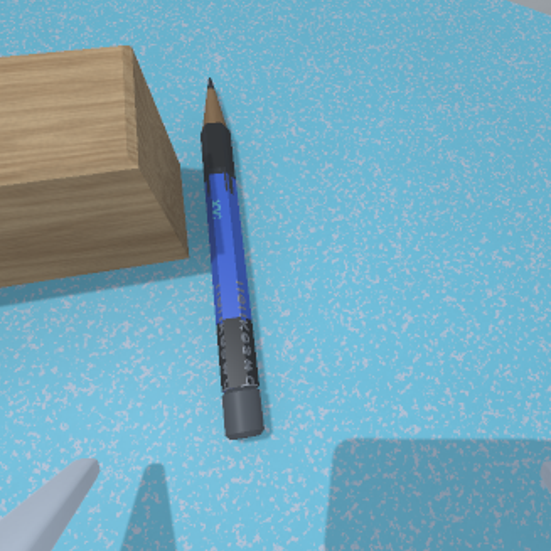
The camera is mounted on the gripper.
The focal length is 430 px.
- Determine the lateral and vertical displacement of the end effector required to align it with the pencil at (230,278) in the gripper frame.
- 2.3 centimetres left and 2.5 centimetres up to line up with the pencil at (230,278).
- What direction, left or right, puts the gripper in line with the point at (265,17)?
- For the point at (265,17), it's left.
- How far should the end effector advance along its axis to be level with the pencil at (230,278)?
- Still 3.7 centimetres.
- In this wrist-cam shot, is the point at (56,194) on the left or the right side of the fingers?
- Left!
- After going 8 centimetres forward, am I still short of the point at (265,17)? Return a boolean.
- true
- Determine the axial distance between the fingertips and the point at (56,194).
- 1.8 centimetres more.
